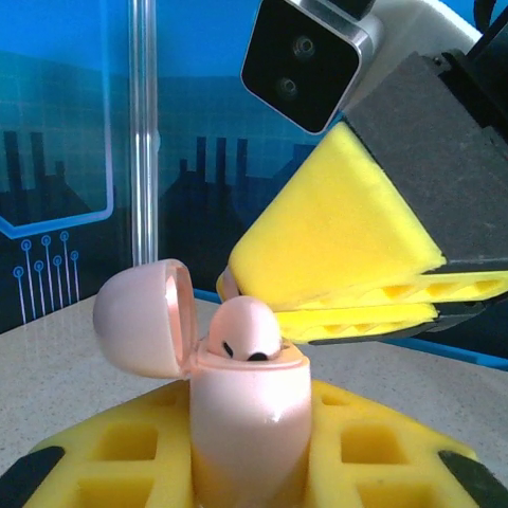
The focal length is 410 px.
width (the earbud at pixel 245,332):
1 centimeter
